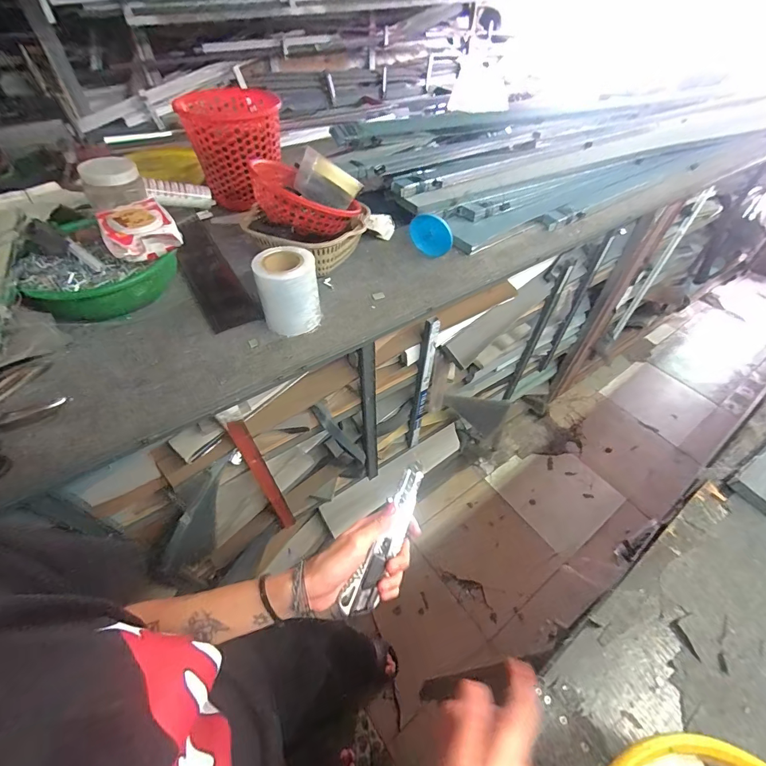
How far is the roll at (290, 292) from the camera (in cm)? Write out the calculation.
Edges: (281, 246), (292, 337)
Physical span ~ 13.7 cm
Span in pixels = sqrt((292 - 281)**2 + (337 - 246)**2) = 92 px
Focal length ~ 380 px
Distance = focal length * physical span / span in pixels = 380 * 13.7 / 92 = 56.6 cm
